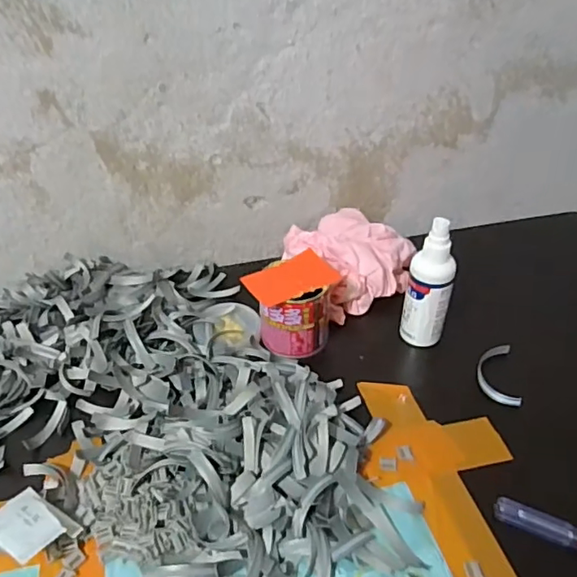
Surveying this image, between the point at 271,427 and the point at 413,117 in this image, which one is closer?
the point at 271,427

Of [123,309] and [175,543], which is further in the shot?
[123,309]

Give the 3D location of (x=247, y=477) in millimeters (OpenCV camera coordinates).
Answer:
(-30, 137, 393)

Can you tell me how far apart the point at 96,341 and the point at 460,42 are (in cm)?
45.7

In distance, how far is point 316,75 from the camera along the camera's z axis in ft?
1.77

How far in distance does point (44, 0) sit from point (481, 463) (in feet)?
1.67

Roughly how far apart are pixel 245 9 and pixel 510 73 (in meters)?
0.29

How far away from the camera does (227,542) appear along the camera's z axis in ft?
1.19

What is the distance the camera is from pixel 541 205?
2.381 feet

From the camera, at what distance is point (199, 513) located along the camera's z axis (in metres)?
0.38

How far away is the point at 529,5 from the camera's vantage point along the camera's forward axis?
551mm

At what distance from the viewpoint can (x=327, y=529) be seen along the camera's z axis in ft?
1.22

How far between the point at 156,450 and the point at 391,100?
0.41 m

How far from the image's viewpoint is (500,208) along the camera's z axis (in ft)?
2.33

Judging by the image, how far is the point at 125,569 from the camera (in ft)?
1.18

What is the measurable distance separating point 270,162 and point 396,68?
155 mm

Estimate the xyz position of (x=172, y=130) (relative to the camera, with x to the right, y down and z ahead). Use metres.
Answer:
(-0.113, -0.153, 0.534)

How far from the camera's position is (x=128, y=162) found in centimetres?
54.1

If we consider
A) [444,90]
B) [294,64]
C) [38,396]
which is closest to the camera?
[38,396]

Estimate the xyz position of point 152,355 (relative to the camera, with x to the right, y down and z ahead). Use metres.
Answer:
(-0.126, 0.062, 0.499)

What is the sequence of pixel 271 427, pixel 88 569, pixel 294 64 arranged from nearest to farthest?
pixel 88 569 < pixel 271 427 < pixel 294 64

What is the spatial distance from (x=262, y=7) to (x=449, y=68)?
0.670 ft
